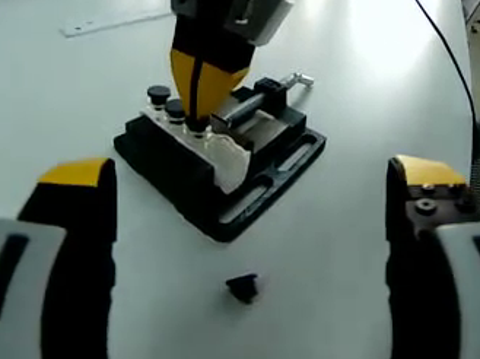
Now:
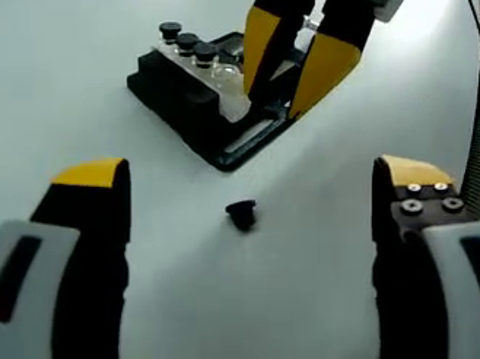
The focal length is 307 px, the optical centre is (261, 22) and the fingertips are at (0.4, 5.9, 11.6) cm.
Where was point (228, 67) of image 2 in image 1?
[222, 138]
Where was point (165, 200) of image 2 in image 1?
[162, 270]
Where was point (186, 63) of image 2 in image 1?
[176, 131]
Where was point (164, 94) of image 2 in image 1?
[154, 161]
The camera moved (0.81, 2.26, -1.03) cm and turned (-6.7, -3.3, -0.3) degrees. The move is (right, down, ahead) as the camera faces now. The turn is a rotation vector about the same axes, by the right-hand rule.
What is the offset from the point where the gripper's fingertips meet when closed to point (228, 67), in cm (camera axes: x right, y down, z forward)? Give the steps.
Same point in image 1: (222, 138)
Lens distortion: too large to triangulate
Depth by eye ~ 22.3 cm
Right of the camera = (x - centre x) * depth / focal length = (228 - 261) * 22.3 / 307 = -2.4 cm
Down from the camera = (y - centre y) * depth / focal length = (67 - 22) * 22.3 / 307 = 3.3 cm
From the fingertips = (right, down, depth) - fingertips = (-2.4, 3.3, 22.3) - (0.4, 5.9, 11.6) = (-2.8, -2.6, 10.7) cm
If I closed now, would that point be between the fingertips? no
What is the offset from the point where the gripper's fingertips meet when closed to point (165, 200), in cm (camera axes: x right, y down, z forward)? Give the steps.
Same point in image 1: (162, 270)
Lens distortion: too large to triangulate
Depth by eye ~ 16.8 cm
Right of the camera ~ -6.2 cm
Down from the camera ~ 11.6 cm
From the fingertips = (right, down, depth) - fingertips = (-6.2, 11.6, 16.8) - (0.4, 5.9, 11.6) = (-6.6, 5.7, 5.2) cm
If I closed now, would that point be between the fingertips? no
